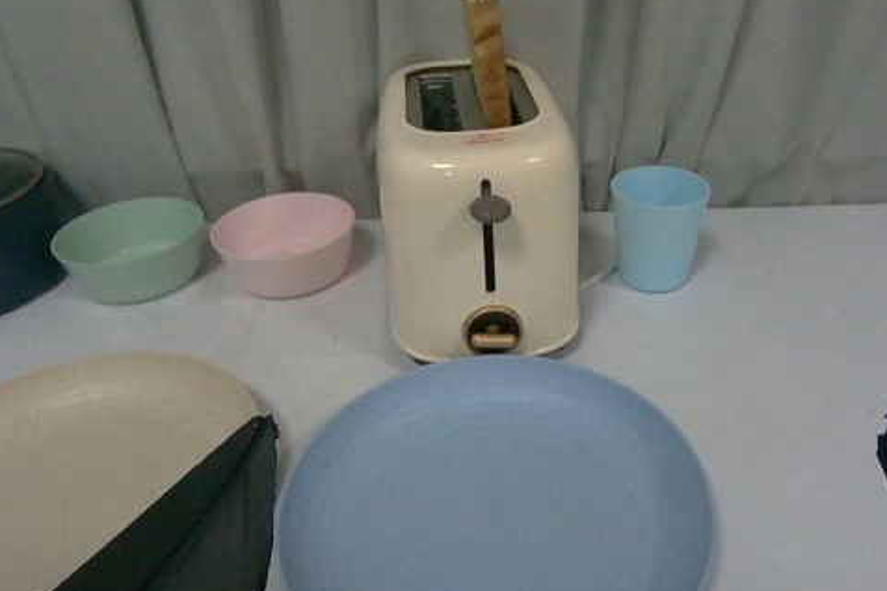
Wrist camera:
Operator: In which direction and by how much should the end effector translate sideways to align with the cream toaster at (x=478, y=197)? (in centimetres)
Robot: left 1.6 centimetres
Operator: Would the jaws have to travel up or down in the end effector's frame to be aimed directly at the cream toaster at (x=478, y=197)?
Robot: down
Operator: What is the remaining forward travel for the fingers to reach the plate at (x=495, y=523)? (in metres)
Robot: 0.197 metres
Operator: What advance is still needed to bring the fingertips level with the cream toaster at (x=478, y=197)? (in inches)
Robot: 12.6 inches
